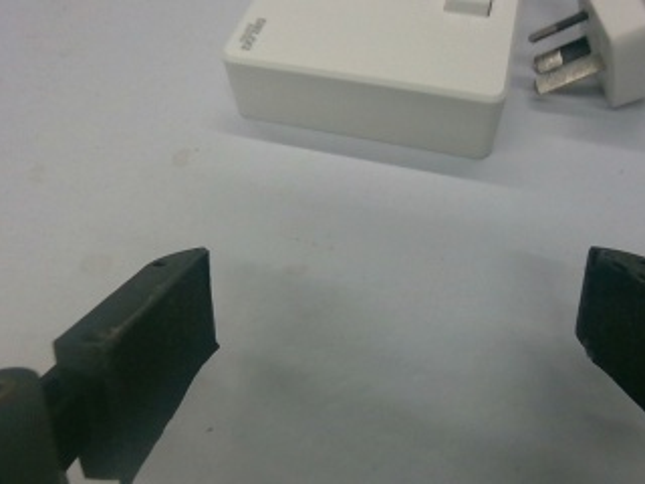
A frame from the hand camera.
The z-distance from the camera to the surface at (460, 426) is 9.9 centimetres.
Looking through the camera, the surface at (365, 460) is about 9.8 centimetres away.
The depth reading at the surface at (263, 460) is 10.1 centimetres.
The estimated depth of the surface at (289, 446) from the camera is 10.1 centimetres.
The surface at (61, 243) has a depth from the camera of 13.6 centimetres.
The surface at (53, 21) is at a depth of 19.3 centimetres.
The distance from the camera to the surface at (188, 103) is 16.0 centimetres.
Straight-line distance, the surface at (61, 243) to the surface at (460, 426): 12.3 centimetres.
